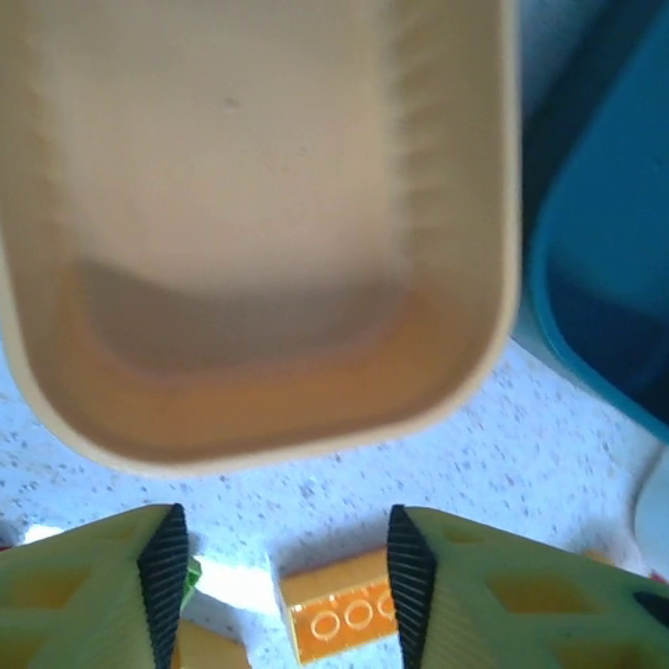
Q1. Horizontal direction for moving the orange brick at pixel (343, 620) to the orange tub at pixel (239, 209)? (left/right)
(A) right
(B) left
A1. B

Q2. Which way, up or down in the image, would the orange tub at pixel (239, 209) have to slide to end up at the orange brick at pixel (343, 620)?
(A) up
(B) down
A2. B

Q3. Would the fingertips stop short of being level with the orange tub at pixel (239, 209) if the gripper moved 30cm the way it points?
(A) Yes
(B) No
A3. B

